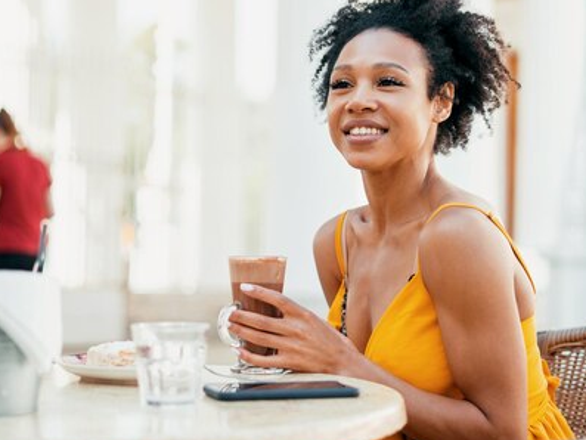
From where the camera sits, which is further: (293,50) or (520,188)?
(520,188)

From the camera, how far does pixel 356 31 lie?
6.54 ft

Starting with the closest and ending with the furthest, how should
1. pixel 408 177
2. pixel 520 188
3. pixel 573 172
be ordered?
pixel 408 177
pixel 573 172
pixel 520 188

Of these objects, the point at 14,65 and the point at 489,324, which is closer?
the point at 489,324

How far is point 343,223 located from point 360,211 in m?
0.05

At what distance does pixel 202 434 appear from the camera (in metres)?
1.14

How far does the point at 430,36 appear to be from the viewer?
1937 mm

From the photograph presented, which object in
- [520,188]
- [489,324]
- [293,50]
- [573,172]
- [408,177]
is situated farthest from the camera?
[520,188]

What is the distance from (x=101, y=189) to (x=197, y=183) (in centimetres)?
142

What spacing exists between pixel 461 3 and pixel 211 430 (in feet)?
3.94

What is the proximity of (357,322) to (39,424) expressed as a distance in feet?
2.87

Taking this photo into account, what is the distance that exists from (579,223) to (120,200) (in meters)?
5.35

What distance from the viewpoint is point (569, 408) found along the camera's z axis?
225 centimetres

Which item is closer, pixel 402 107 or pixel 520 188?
pixel 402 107

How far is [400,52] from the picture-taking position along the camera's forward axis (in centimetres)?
189

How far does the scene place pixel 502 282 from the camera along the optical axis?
1.61 metres

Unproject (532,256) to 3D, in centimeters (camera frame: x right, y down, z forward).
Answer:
(217, 33, 898)

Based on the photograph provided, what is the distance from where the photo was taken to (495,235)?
1.66 metres

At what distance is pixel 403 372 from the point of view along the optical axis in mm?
1721

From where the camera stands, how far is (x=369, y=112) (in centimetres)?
184

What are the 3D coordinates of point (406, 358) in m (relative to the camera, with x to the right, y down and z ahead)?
(0.20, 0.24, 1.72)

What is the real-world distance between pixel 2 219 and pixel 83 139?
425 centimetres

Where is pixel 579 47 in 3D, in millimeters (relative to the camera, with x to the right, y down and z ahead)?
(2394, -1437, 8308)
